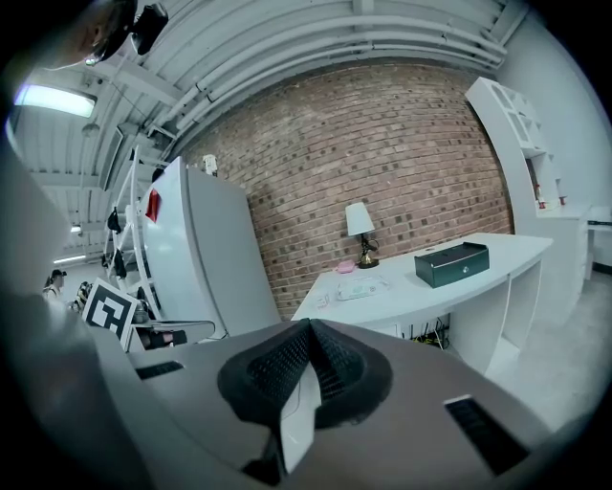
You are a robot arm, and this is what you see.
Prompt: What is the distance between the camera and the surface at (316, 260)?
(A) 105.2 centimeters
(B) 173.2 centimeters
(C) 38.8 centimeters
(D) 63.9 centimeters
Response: A

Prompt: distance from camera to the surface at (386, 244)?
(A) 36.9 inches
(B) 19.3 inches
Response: A

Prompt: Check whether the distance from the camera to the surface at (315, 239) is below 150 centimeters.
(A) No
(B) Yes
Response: B

